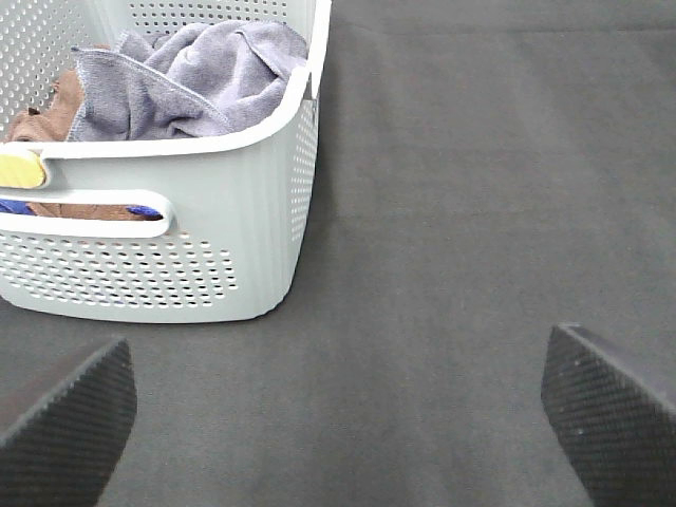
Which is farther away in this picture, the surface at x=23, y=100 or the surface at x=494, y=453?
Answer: surface at x=23, y=100
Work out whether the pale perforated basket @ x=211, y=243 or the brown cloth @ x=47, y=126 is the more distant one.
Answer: brown cloth
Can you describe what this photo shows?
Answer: A pale plastic laundry-style basket with small holes sits on a dark grey surface, holding crumpled cloths. Two dark gripper fingers reach in from the lower corners, and the surface to the right of the basket is empty.
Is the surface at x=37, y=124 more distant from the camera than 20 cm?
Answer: yes
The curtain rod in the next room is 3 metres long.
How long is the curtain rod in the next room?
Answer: The curtain rod is 3 metres long.
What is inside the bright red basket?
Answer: The basket is pale grey, not red; it holds cloths.
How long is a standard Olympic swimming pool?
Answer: 50 metres
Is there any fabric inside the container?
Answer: Yes, there is fabric inside it.
